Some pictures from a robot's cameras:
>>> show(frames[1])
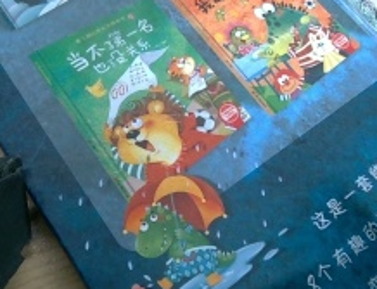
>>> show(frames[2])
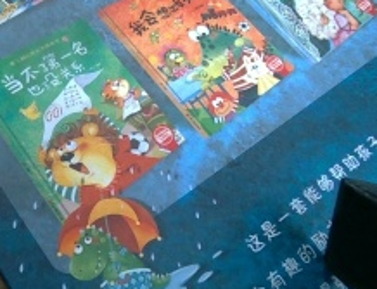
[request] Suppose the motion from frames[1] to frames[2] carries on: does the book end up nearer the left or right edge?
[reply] left
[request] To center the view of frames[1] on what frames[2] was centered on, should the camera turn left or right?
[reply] right
